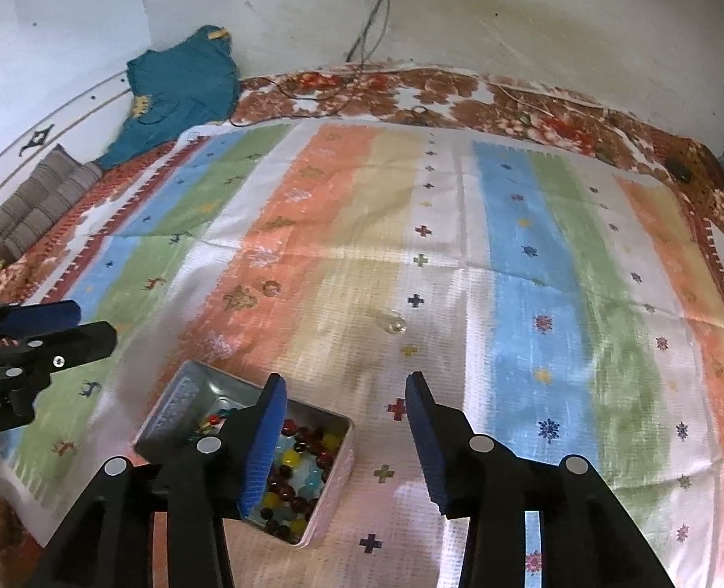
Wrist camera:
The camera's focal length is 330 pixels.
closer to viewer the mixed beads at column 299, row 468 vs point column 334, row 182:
the mixed beads at column 299, row 468
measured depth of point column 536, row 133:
627mm
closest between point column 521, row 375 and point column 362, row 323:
point column 521, row 375
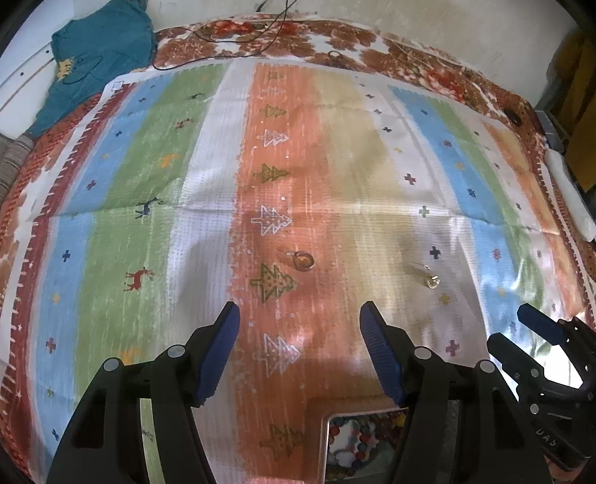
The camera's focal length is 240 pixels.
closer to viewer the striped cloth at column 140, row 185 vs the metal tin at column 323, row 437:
the metal tin
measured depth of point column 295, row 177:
277mm
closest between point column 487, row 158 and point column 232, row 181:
point column 232, row 181
